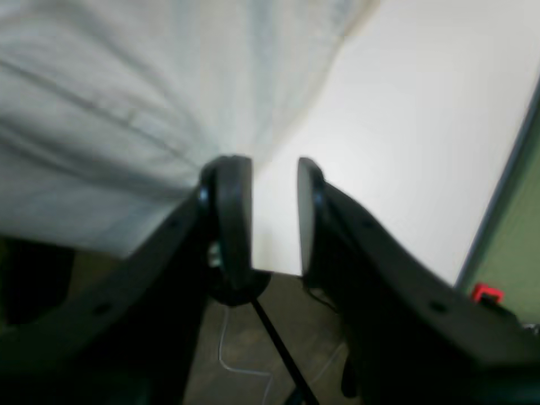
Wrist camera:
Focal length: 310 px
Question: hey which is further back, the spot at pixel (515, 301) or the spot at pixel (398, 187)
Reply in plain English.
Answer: The spot at pixel (515, 301).

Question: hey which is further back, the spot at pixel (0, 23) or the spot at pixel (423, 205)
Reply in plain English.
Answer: The spot at pixel (423, 205).

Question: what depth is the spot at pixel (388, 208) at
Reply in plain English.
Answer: About 19.2 centimetres from the camera.

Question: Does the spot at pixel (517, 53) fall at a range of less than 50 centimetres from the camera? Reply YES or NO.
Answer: YES

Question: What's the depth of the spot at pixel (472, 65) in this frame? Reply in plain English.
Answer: 18.9 centimetres.

